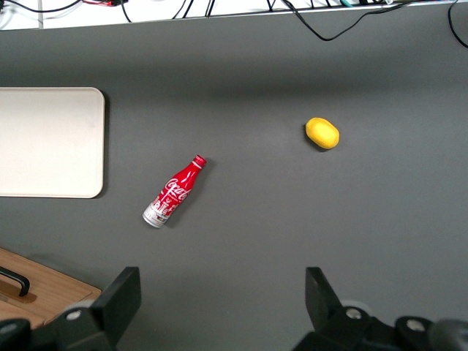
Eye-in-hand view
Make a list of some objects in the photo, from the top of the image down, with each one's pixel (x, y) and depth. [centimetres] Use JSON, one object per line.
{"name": "yellow lemon", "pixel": [320, 131], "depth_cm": 63.6}
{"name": "white tray", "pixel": [52, 139], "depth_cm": 69.3}
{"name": "red coca-cola bottle", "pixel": [157, 213], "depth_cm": 64.5}
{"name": "wooden box", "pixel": [50, 292], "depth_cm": 59.6}

